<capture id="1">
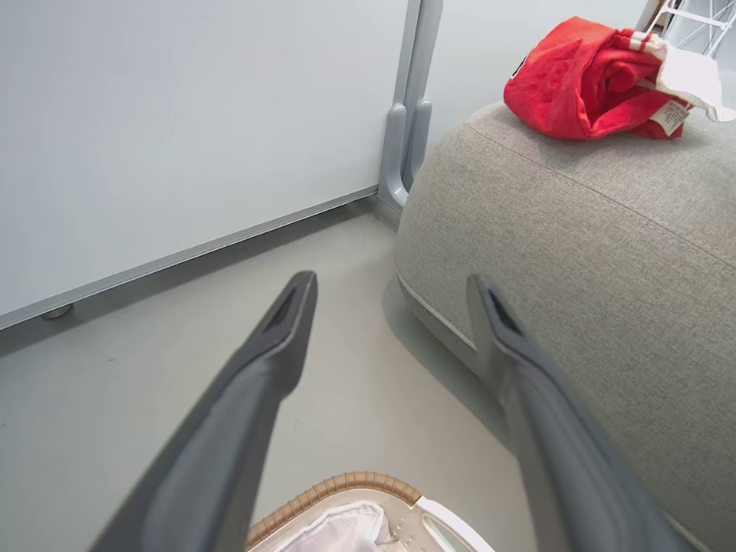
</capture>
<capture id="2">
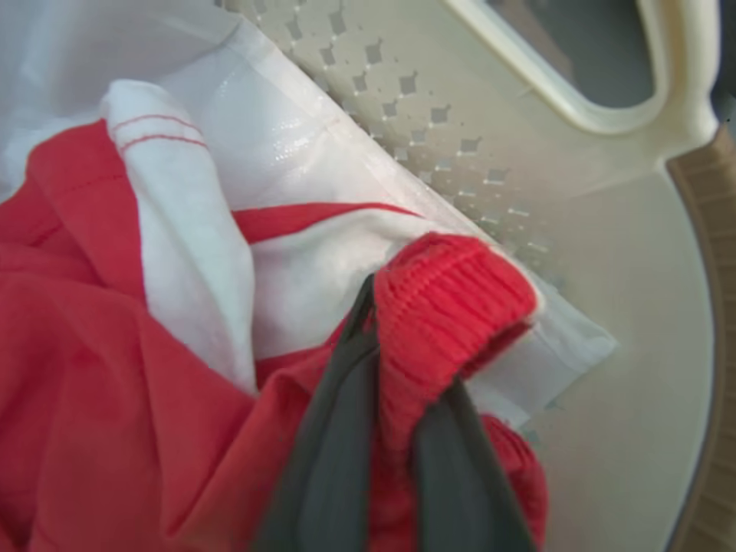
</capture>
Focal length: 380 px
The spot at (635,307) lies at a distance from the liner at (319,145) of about 10.6 centimetres.
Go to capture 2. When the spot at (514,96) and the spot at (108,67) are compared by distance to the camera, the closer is the spot at (514,96).
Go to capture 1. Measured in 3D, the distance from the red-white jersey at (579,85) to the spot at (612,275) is 15.5 centimetres.
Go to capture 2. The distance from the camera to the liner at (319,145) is 12.6 centimetres.
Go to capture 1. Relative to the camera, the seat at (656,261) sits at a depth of 27.1 centimetres.
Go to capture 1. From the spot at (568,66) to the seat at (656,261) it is 17.4 centimetres.
